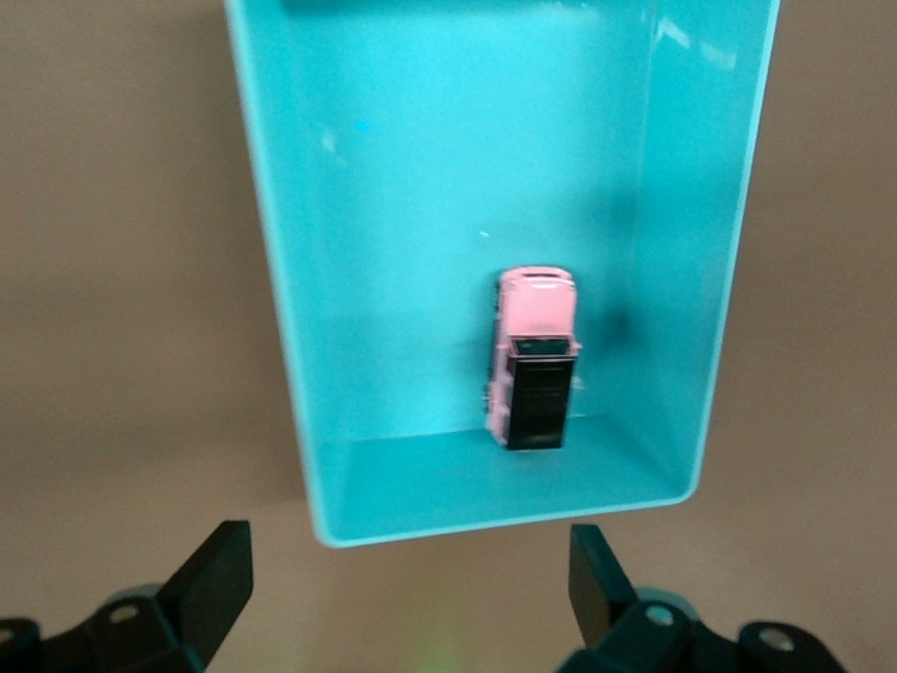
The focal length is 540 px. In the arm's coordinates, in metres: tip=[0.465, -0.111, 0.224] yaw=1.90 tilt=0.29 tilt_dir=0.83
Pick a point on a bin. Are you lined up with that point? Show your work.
Bin: at (393, 309)
Spot straight below the gripper: (386, 306)
Error right in the image ≈ 0.004 m
Error up in the image ≈ -0.003 m
Image right, in the arm's axes = (cos(yaw), sin(yaw)) = (cos(1.90), sin(1.90)) = (-0.323, 0.946)
Image up, in the arm's axes = (-sin(yaw), cos(yaw)) = (-0.946, -0.323)
Move = error right × image right + error up × image up = 0.004 × (-0.323, 0.946) + (-0.003) × (-0.946, -0.323) = (0.002, 0.005) m
Goal = tip + move = (0.465, -0.111) + (0.002, 0.005) = (0.467, -0.106) m
Distance to move = √(0.002² + 0.005²) = 0.005 m
Lined up (within 0.02 m)? 0.005 < 0.02, so yes
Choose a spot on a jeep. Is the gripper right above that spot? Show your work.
Jeep: at (533, 358)
Spot straight below the gripper: (386, 306)
Error right in the image ≈ 0.094 m
Error up in the image ≈ -0.028 m
Image right, in the arm's axes = (cos(yaw), sin(yaw)) = (cos(1.90), sin(1.90)) = (-0.323, 0.946)
Image up, in the arm's axes = (-sin(yaw), cos(yaw)) = (-0.946, -0.323)
Move = error right × image right + error up × image up = 0.094 × (-0.323, 0.946) + (-0.028) × (-0.946, -0.323) = (-0.004, 0.098) m
Goal = tip + move = (0.465, -0.111) + (-0.004, 0.098) = (0.461, -0.013) m
Distance to move = √((-0.004)² + 0.098²) = 0.098 m
Lined up (within 0.02 m)? 0.098 ≥ 0.02, so no
